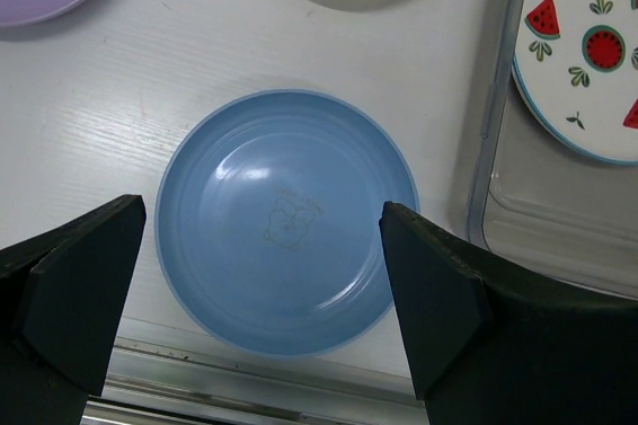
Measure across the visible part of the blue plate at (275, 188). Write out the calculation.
Physical size ≈ 19.7 cm
Opposite edges: (246, 350), (317, 94)
Apparent size = √((317 − 246)² + (350 − 94)²) = 266 px
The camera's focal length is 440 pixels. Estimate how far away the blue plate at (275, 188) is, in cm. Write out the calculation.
Distance from the camera = focal length × physical size ÷ apparent size = 440 × 19.7 ÷ 266 = 32.6 cm
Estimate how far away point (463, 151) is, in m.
0.37
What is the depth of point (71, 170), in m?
0.34
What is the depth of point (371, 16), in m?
0.37
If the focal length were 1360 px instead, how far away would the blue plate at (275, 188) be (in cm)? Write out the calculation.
Distance from the camera = focal length × physical size ÷ apparent size = 1360 × 19.7 ÷ 266 = 100.7 cm
